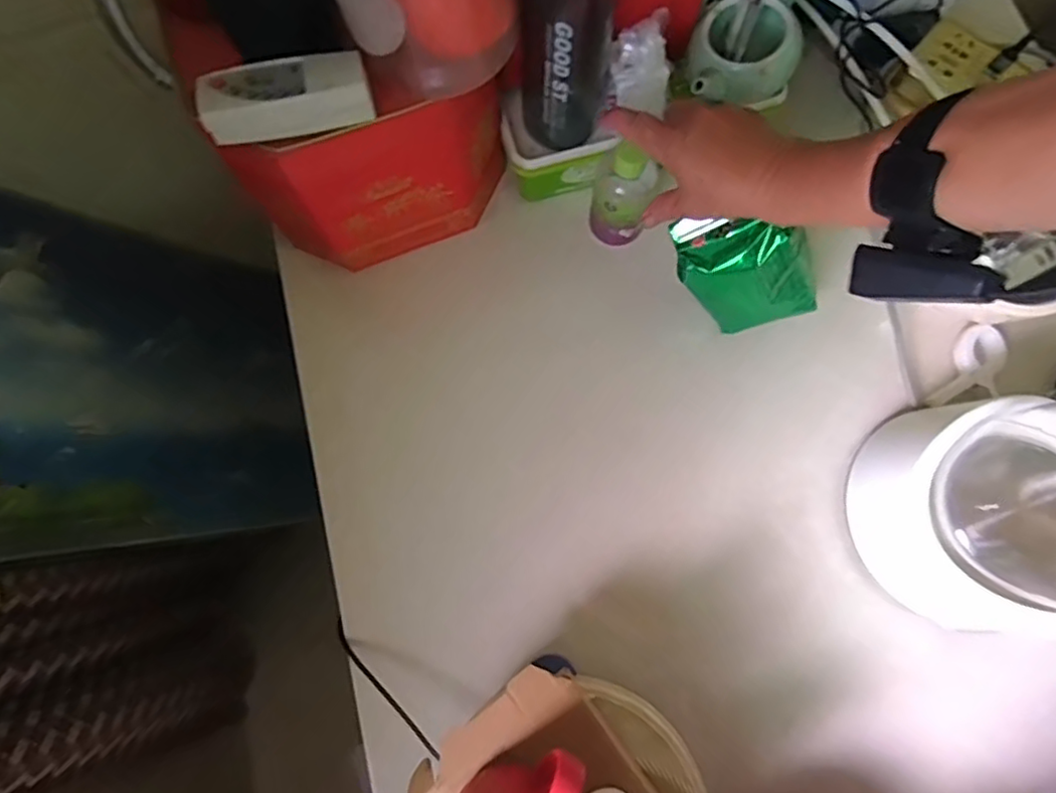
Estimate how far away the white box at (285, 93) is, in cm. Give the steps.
Edge pixels: (197, 112), (369, 87)
Actual span: about 11.1 cm
Span in pixels = sqrt((369 - 197)^2 + (112 - 87)^2) = 174 px
Focal length: about 600 px
Distance = focal length * actual span / span in pixels = 600 * 11.1 / 174 = 38.3 cm
